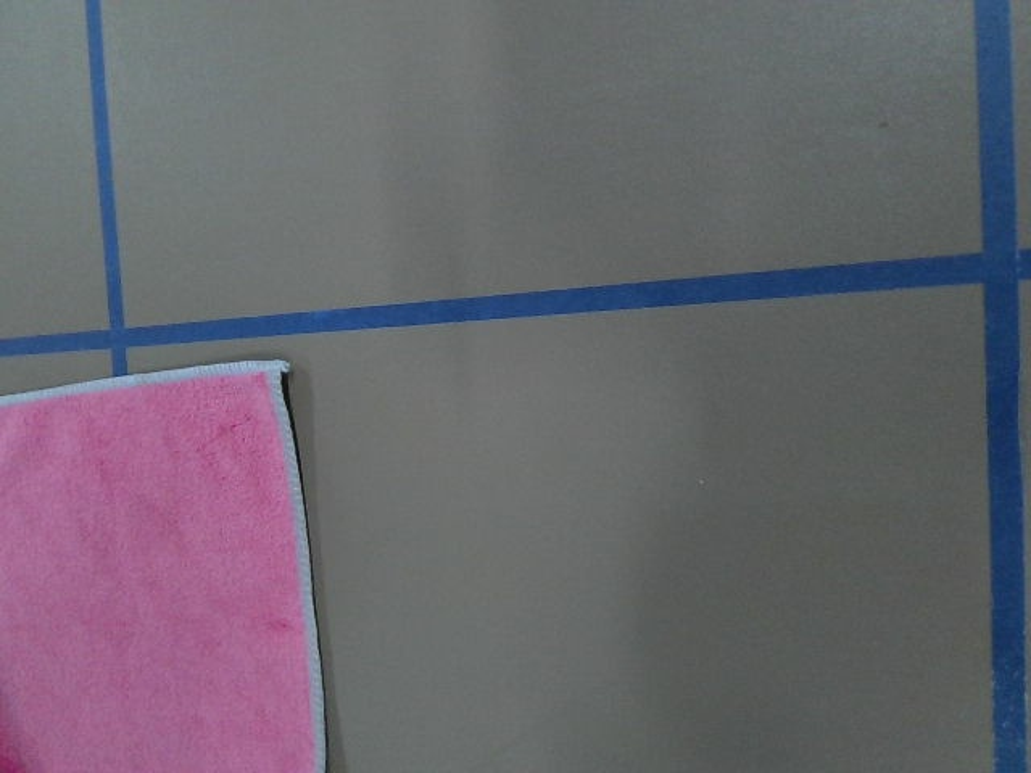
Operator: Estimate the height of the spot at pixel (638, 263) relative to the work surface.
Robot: 0.0 centimeters
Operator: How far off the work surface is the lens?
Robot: 29.4 centimeters
